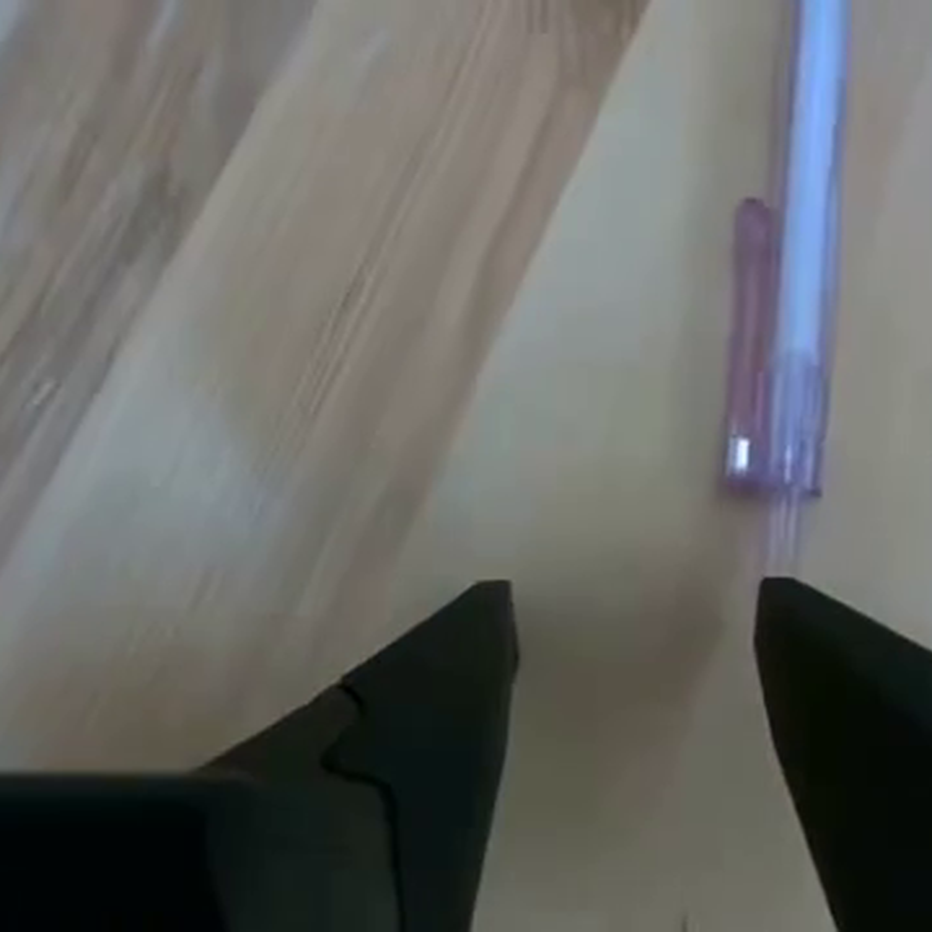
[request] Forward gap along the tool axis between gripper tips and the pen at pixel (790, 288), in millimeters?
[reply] Around 29 millimeters to go.
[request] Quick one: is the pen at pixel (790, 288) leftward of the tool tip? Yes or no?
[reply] No
